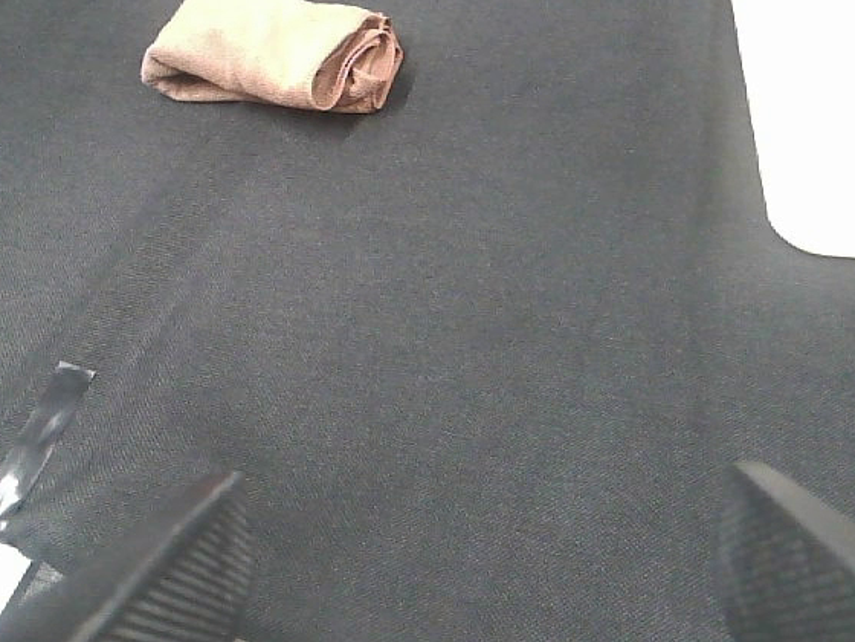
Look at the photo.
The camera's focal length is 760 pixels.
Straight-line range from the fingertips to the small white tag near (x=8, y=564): 333 millimeters.
